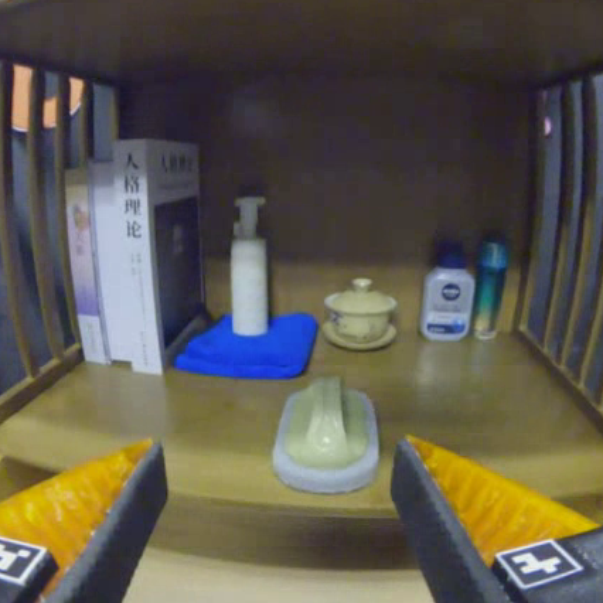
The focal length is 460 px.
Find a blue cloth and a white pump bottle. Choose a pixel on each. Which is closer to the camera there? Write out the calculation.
Blue cloth: pixel (269, 357), depth ≈ 47.3 cm
White pump bottle: pixel (251, 247), depth ≈ 53.7 cm
Comparison: 47.3 < 53.7
Answer: blue cloth
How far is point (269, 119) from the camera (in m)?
0.528
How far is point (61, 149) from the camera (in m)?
0.416
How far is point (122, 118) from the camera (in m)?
0.530
